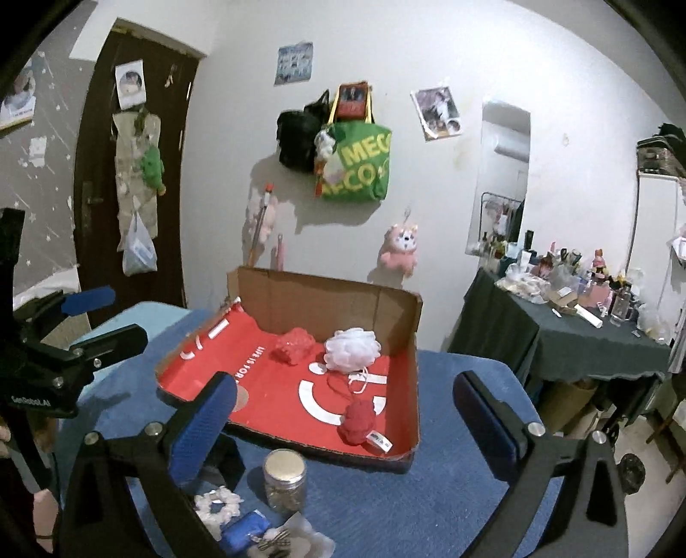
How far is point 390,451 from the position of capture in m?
0.28

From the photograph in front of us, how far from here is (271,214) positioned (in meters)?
1.26

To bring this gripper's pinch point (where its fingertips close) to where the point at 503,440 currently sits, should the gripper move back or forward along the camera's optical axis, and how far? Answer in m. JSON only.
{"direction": "back", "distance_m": 0.068}

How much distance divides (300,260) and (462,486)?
129.6cm

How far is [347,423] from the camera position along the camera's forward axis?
30.9cm

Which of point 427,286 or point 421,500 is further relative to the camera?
point 427,286

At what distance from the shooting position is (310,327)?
506 mm

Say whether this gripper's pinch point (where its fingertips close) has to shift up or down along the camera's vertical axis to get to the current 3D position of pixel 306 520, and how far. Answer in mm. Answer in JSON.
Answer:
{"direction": "down", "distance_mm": 188}

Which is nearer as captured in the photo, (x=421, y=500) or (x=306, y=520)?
(x=306, y=520)

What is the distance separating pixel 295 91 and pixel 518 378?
63.69 inches

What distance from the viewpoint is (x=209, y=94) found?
110.1 cm

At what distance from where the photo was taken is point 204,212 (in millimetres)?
1394

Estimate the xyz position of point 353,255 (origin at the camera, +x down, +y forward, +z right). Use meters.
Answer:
(-0.217, 1.339, 0.052)

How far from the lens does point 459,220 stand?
117.7 cm

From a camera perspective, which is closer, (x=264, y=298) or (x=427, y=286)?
(x=264, y=298)

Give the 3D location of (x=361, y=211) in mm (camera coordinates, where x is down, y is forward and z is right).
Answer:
(-426, 1252, 89)

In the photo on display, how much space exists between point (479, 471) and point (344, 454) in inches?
7.41

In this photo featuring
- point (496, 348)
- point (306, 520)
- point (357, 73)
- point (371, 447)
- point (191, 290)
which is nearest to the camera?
point (306, 520)

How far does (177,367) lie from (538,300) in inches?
44.25

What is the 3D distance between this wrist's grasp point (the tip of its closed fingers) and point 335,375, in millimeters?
316

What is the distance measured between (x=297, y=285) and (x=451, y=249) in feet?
3.31

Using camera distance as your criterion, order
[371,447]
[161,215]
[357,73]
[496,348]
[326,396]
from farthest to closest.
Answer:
[161,215] → [357,73] → [496,348] → [326,396] → [371,447]

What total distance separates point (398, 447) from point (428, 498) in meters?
0.08

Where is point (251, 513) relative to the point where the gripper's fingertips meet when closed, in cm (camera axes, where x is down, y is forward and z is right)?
(18.3, 5.9, -9.5)

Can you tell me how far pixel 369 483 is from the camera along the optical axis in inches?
9.85

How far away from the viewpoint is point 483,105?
3.015 feet

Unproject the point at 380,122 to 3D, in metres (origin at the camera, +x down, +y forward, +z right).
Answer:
(-0.850, 1.066, 0.179)
